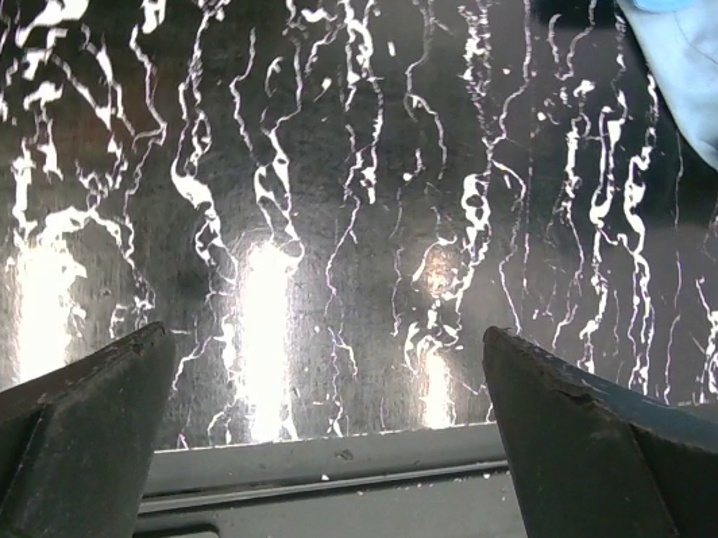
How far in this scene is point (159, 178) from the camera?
337 millimetres

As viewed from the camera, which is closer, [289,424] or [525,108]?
[289,424]

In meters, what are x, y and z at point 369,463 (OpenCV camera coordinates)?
(0.008, 0.151, 0.408)

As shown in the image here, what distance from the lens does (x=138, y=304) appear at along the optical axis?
13.20 inches

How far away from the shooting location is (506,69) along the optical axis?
0.430 meters

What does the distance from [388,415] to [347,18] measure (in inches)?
11.70

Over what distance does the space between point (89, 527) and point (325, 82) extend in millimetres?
335

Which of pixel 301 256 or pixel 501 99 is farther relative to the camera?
pixel 501 99

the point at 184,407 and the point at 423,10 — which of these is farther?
the point at 423,10

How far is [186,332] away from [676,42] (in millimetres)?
491

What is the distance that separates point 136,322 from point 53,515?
0.271 m

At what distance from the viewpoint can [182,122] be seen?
34.0cm

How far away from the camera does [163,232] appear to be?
339 millimetres

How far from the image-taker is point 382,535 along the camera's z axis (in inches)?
15.87

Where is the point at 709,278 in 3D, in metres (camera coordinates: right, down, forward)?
(0.344, 0.009, 0.525)

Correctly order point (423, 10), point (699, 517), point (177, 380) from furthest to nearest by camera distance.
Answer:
point (423, 10) → point (177, 380) → point (699, 517)

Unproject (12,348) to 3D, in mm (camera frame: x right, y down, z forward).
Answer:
(-211, 48, 310)

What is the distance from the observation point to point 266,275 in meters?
0.365

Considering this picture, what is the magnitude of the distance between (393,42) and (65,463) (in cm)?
37.5

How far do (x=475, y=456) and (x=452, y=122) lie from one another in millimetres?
275

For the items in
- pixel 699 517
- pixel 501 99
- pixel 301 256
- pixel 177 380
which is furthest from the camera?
pixel 501 99

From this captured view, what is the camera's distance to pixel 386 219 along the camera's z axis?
1.302 feet

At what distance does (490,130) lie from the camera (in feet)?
1.399
